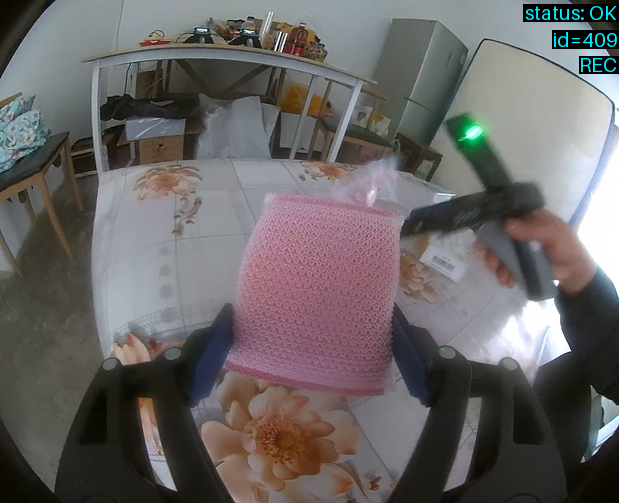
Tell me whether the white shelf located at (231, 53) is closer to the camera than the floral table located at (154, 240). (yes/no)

no

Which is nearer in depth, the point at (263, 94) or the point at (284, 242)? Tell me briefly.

The point at (284, 242), it seems.

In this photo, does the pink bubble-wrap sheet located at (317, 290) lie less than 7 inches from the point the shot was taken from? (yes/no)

yes

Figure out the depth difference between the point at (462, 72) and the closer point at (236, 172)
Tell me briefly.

Something like 43.1 inches.

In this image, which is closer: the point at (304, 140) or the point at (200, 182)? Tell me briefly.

The point at (200, 182) is nearer.

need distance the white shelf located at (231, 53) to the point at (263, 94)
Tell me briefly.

Roughly 53.7 inches in a straight line.

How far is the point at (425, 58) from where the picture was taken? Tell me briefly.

Roughly 53.8 inches from the viewpoint.

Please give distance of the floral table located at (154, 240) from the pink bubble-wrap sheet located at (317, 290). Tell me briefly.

About 7.9 inches apart.

